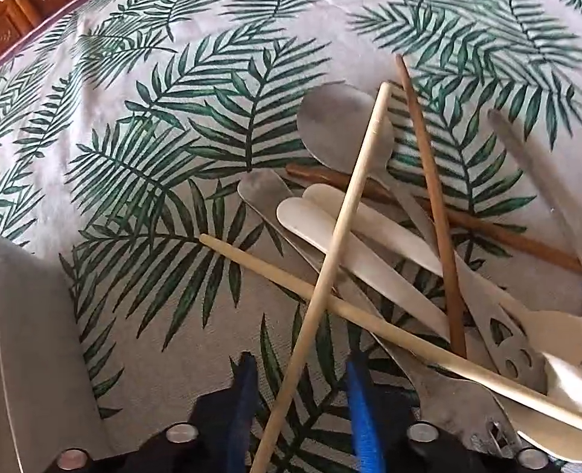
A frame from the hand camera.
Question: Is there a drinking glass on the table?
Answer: No, there is no drinking glass in view.

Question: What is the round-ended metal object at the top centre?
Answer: It is a metal spoon.

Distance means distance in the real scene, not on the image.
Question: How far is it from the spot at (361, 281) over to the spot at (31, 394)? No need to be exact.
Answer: 13cm.

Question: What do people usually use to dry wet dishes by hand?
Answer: A dish towel

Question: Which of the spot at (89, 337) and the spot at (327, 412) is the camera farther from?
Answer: The spot at (89, 337).

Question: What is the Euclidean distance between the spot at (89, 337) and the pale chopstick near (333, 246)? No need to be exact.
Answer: 12cm.

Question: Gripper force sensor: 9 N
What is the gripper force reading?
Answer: 9 N

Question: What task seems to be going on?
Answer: Picking up or sorting utensils

